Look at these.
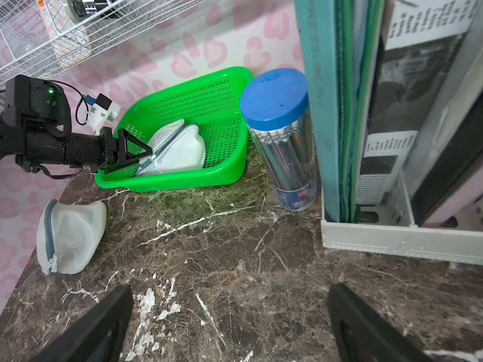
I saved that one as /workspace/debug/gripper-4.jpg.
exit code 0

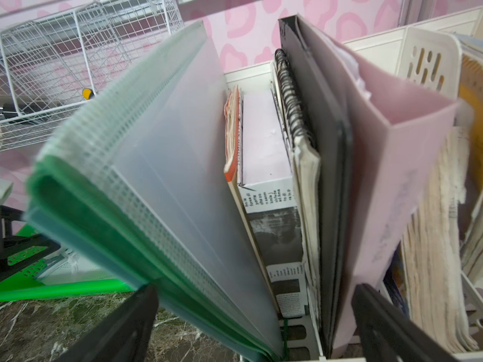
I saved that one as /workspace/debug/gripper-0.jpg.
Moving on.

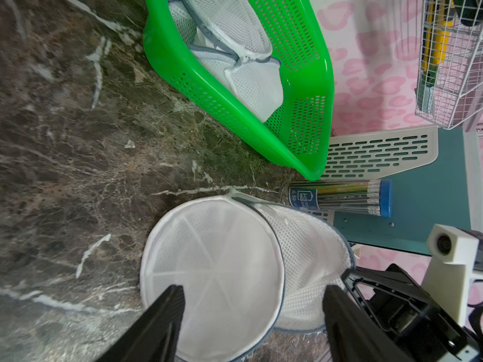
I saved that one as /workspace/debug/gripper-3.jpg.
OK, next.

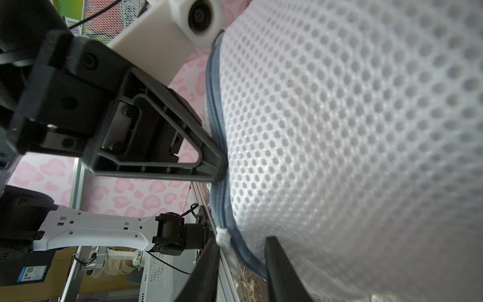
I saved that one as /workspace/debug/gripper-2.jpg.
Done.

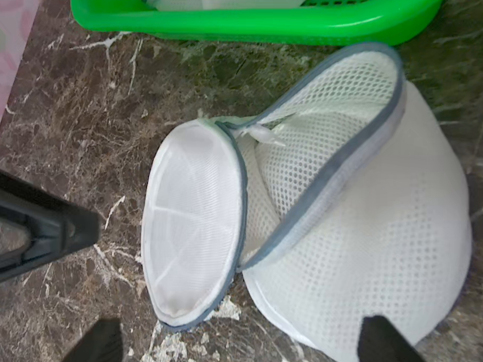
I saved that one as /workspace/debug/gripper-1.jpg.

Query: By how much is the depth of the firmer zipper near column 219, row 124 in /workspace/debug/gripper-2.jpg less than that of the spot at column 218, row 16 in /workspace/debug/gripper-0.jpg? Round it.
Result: 11 inches
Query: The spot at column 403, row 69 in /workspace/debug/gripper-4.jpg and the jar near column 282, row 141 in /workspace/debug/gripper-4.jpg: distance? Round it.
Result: 4 inches
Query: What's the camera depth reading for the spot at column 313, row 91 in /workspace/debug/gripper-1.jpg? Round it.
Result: 8 inches
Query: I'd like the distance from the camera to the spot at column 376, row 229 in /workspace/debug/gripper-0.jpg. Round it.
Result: 3 inches
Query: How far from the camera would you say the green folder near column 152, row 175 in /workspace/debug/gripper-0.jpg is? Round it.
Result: 3 inches
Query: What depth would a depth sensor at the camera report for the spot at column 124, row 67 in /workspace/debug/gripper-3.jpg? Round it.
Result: 9 inches
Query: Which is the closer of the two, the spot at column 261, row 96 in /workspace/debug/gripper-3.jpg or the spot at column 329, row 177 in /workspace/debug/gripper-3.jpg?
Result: the spot at column 261, row 96 in /workspace/debug/gripper-3.jpg
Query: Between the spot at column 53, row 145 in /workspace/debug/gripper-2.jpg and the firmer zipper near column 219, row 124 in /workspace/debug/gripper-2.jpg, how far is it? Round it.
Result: 4 inches
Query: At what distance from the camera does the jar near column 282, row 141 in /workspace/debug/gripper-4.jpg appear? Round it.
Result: 8 inches
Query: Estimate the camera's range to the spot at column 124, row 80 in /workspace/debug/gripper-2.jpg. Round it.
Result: 4 inches
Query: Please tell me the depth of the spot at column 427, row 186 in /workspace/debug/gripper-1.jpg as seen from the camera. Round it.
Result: 7 inches
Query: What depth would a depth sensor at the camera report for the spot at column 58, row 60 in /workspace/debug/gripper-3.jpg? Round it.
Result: 7 inches
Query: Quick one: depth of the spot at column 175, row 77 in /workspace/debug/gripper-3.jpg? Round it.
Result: 9 inches
